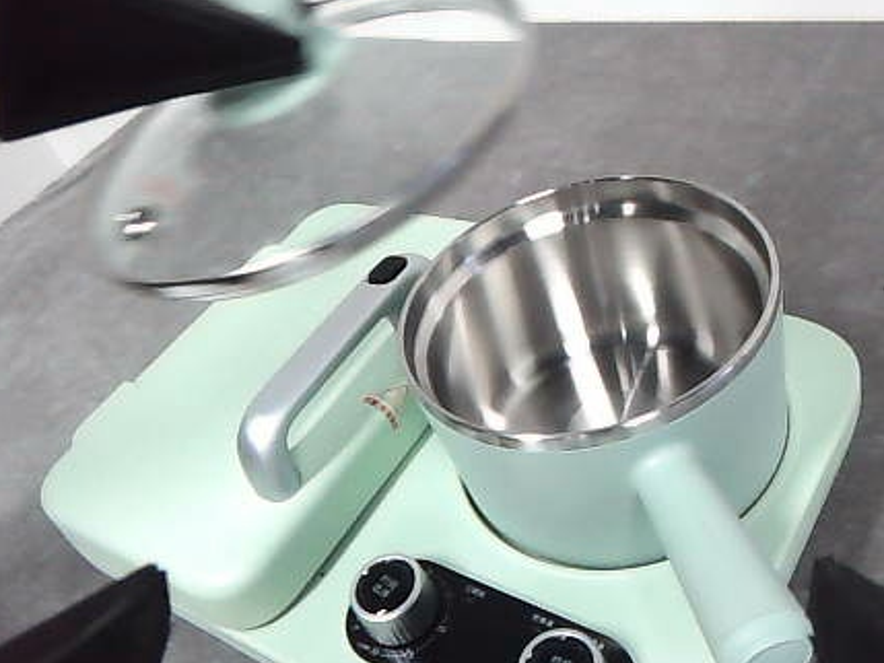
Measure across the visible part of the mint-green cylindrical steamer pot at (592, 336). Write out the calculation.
Physical size ~ 16.1 cm
Edge pixels: (519, 547), (774, 248)
Size in pixels = sqrt((774 - 519)**2 + (547 - 248)**2) = 393 px
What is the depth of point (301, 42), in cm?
27.4
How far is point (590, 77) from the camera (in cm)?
77.6
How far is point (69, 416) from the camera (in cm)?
65.6
